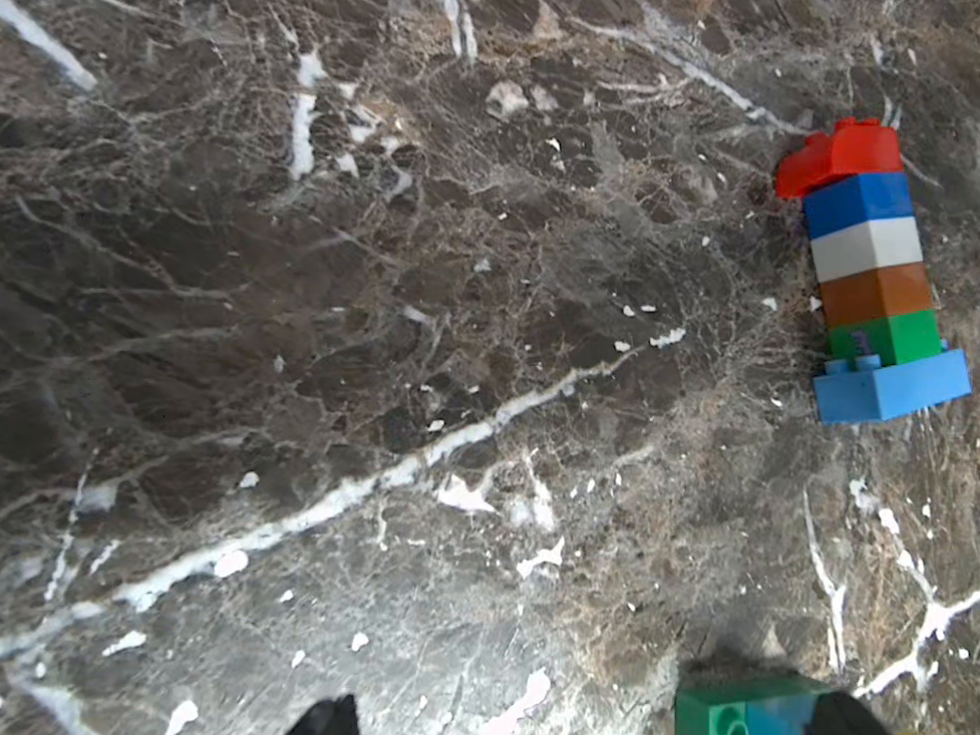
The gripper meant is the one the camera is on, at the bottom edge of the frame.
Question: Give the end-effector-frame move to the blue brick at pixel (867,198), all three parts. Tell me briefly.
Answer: Roughly 12.4cm right, 1.0cm up and 21.7cm forward.

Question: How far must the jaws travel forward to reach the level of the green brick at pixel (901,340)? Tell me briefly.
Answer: 19.0cm from the fingertips.

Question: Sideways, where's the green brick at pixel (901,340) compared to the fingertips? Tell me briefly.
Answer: 13.8cm right.

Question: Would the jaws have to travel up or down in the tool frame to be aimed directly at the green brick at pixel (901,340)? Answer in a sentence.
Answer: It's down in the gripper's frame.

